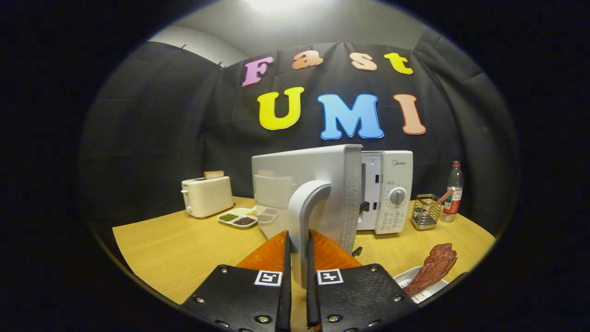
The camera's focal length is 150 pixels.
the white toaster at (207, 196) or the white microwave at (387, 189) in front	the white microwave
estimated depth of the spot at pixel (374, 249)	0.265 metres
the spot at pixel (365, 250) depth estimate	0.265 metres
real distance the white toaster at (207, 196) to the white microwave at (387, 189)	0.581 metres
